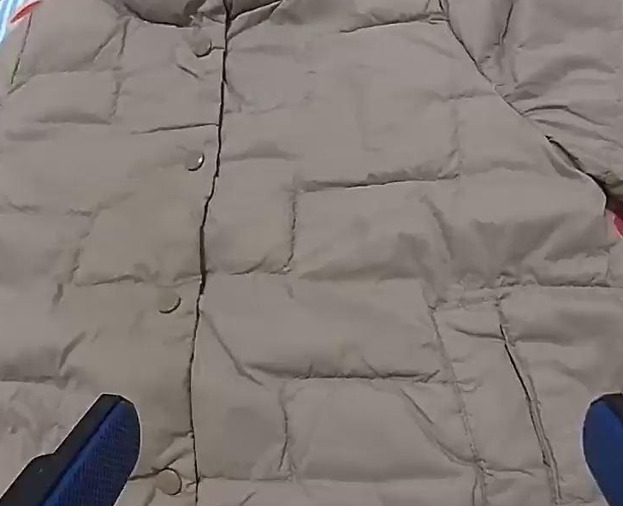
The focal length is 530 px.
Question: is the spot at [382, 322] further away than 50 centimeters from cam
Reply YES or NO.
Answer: NO

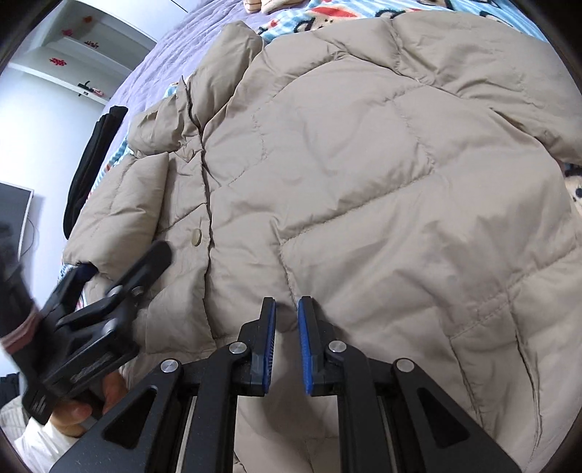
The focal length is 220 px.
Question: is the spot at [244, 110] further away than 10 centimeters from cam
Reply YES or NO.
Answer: YES

